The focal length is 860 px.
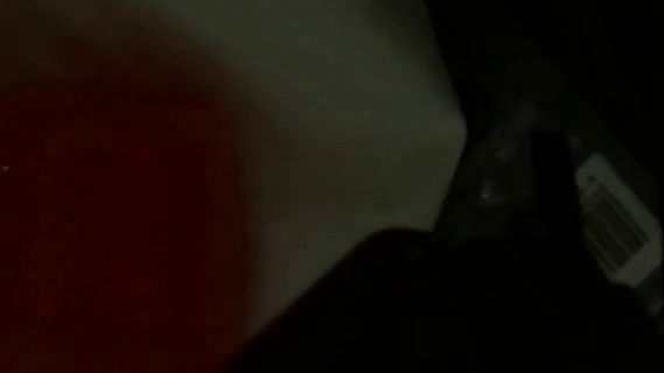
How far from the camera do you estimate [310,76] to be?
8.09 inches

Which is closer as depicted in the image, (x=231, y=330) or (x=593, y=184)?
(x=593, y=184)

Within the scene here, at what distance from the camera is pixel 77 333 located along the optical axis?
0.702 feet

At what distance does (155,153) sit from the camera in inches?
8.42

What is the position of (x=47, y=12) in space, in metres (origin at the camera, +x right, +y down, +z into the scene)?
(-0.063, -0.040, 0.207)

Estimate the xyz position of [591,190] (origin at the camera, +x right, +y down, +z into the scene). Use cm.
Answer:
(6.2, 0.1, 19.9)

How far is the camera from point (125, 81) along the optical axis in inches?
8.45

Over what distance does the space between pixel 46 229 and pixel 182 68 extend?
0.05 meters

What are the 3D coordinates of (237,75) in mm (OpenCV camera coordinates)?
(-22, -27, 208)

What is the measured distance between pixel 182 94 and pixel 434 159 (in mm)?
63

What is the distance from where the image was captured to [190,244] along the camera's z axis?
219 mm

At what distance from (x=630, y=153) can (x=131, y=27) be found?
118mm

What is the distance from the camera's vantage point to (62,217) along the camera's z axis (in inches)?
8.27

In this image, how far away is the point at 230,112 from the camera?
0.22m

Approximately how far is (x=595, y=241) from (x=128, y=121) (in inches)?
4.48

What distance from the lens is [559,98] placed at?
0.20 m

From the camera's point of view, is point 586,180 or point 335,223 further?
point 335,223

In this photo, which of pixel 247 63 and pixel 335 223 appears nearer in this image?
pixel 247 63

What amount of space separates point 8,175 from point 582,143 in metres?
0.13

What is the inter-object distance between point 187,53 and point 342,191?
2.03 inches

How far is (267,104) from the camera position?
8.39 inches
